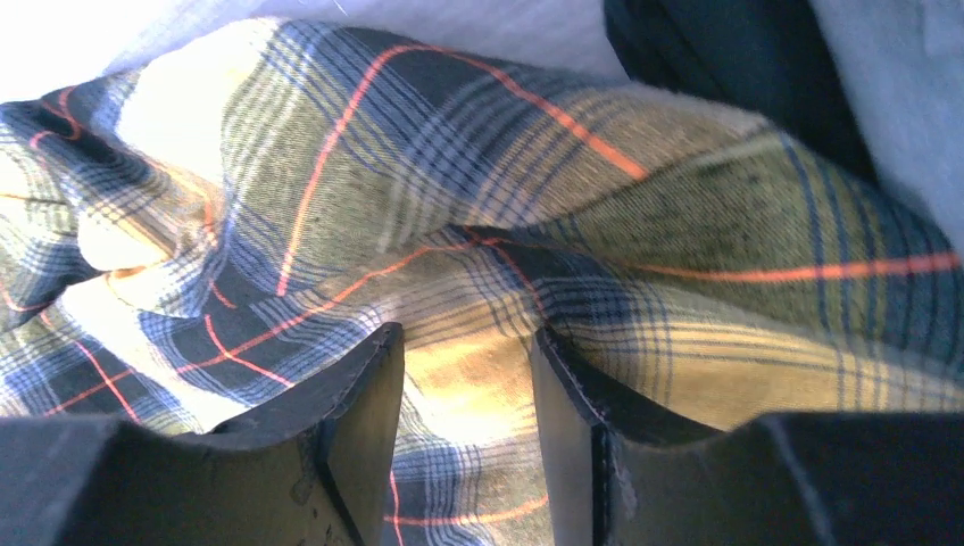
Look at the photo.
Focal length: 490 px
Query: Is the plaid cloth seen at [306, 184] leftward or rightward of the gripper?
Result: left
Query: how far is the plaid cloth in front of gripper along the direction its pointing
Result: 0.012 m
